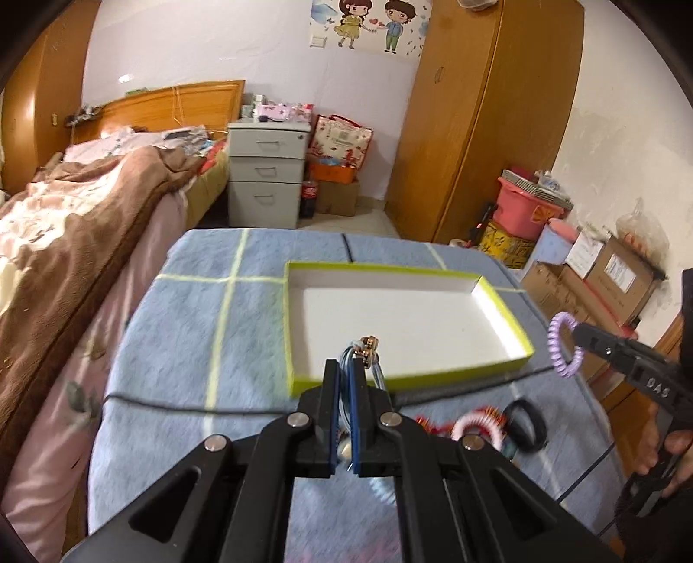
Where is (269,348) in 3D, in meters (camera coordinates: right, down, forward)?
(-0.068, 0.047, 0.239)

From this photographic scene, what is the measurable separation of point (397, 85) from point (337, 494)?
75.76 inches

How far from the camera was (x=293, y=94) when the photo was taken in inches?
50.14

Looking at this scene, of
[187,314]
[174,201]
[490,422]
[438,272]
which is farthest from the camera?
[174,201]

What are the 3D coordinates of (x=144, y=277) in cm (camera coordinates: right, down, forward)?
(-44.1, -4.6, 47.0)

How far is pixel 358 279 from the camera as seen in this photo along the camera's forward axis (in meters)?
0.323

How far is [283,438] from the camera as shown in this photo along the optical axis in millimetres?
63

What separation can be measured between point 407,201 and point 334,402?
1536 mm

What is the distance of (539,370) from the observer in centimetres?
27.5

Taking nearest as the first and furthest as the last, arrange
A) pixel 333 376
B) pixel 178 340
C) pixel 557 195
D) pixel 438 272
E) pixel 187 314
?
1. pixel 333 376
2. pixel 178 340
3. pixel 187 314
4. pixel 438 272
5. pixel 557 195

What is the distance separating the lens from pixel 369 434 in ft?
0.222

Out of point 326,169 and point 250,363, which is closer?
point 250,363

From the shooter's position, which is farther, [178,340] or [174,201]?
[174,201]

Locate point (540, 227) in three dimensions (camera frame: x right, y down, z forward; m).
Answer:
(0.868, -0.310, 0.901)

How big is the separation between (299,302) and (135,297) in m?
0.412

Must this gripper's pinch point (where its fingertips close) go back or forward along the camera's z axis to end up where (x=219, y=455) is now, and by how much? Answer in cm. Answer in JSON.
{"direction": "back", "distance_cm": 7.6}

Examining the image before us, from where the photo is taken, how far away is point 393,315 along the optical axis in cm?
30.3

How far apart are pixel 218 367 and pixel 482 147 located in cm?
117.1

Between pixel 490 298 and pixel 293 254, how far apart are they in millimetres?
285

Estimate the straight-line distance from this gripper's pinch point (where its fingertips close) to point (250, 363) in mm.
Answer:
125

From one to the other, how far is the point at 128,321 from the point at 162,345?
32.2 cm

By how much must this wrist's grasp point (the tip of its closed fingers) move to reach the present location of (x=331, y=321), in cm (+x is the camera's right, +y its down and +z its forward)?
(-1.2, -1.0, 15.0)

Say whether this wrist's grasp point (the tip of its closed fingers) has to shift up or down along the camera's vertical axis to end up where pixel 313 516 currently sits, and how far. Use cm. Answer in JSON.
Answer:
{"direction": "down", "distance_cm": 11.6}

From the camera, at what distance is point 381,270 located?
0.323 metres

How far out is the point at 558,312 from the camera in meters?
0.596

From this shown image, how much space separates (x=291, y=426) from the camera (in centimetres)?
6.9

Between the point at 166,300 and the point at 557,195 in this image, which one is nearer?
the point at 166,300
